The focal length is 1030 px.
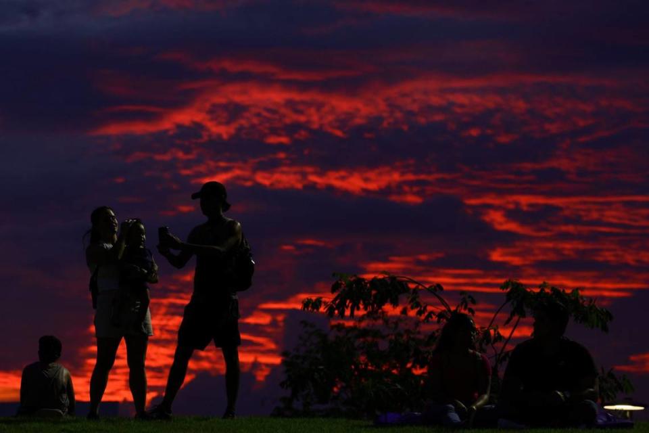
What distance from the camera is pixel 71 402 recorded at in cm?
1491

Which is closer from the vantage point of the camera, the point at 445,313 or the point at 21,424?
the point at 21,424

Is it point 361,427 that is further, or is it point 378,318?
point 378,318

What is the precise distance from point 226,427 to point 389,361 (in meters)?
8.74

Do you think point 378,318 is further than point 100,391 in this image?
Yes

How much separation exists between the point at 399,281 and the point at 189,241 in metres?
6.73

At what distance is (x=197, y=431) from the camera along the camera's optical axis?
12055 mm

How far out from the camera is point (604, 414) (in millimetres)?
12797

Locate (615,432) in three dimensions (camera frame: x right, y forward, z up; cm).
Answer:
(345, 1220, -256)

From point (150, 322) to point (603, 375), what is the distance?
9712 millimetres

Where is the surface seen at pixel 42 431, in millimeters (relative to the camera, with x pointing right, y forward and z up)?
(-3327, 12148, -2544)

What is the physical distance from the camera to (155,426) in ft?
41.6

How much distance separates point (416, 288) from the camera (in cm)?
2002

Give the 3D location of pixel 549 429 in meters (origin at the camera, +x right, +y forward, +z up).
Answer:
(2.62, 11.95, -2.48)

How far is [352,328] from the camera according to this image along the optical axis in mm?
21812

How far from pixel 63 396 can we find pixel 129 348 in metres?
1.95

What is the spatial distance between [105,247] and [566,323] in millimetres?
5934

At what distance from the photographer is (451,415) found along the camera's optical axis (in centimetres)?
1237

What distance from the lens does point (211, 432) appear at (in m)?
12.1

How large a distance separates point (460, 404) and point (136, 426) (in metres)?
3.96

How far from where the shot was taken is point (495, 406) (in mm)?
12523
